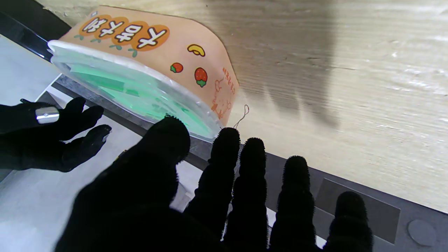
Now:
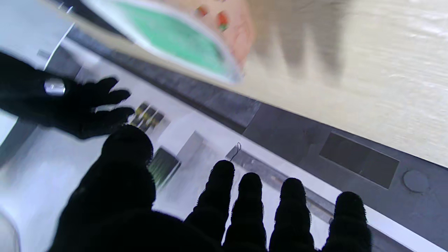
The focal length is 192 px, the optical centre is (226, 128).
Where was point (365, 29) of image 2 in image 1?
[346, 82]
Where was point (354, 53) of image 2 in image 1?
[338, 104]
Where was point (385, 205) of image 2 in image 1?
out of view
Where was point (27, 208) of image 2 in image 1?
out of view
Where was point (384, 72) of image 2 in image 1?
[371, 122]
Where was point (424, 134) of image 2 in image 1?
[422, 183]
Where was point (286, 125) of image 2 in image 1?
[276, 171]
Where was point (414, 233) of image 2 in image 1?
out of view
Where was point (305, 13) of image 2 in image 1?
[283, 66]
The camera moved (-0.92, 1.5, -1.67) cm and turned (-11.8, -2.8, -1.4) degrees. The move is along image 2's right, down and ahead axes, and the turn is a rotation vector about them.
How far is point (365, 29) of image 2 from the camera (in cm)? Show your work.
Match in image 1: (346, 82)
Lens distortion: small
Without the rotation = (346, 82) rotated by (11.8, 2.8, 1.4) degrees = (371, 38)
Disparity in y = 38 - 29 = 9 px, too small to triangulate
Depth by eye ≈ 13.4 cm
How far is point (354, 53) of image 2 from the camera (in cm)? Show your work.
Match in image 1: (338, 104)
Lens distortion: small
Without the rotation = (338, 104) rotated by (11.8, 2.8, 1.4) degrees = (358, 64)
Disparity in y = 64 - 53 = 11 px
Pixels from centre = 64 - 128 = -64 px
Depth = (focal length * move down - pixels from centre * move ahead) / disparity = (192 * 1.5 - (-64) * (-1.67)) / 11 = (288 - 106.88) / 11 = 181.12 / 11 = 16.5 cm
